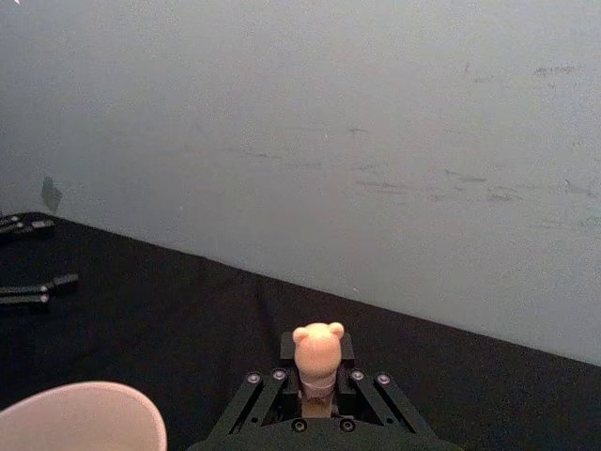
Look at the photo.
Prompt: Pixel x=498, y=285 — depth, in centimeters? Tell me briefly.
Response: Along the camera's viewing axis, pixel x=498, y=285 is 41.2 cm out.

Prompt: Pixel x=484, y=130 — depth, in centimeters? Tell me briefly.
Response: Along the camera's viewing axis, pixel x=484, y=130 is 36.3 cm out.

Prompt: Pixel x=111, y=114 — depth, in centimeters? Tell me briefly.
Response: Along the camera's viewing axis, pixel x=111, y=114 is 57.1 cm out.

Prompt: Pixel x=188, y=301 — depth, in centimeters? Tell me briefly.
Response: Along the camera's viewing axis, pixel x=188, y=301 is 48.1 cm out.

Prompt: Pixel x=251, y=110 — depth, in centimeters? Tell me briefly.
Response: Along the camera's viewing axis, pixel x=251, y=110 is 46.6 cm out.

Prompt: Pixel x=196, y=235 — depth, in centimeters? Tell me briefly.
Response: Along the camera's viewing axis, pixel x=196, y=235 is 58.6 cm out.

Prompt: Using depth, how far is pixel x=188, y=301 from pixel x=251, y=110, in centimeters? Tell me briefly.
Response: A straight line from pixel x=188, y=301 to pixel x=251, y=110 would be 25.8 cm long.

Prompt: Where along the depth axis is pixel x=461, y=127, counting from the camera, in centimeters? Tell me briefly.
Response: The depth of pixel x=461, y=127 is 37.1 cm.

